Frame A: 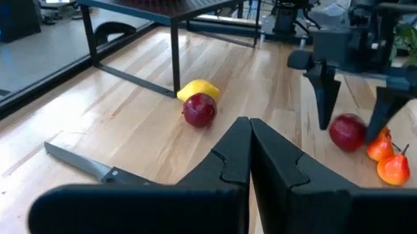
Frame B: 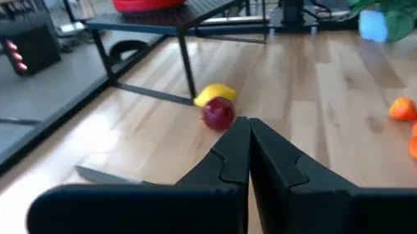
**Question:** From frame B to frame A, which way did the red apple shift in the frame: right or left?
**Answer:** right

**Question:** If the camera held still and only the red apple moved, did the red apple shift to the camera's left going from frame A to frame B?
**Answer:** yes

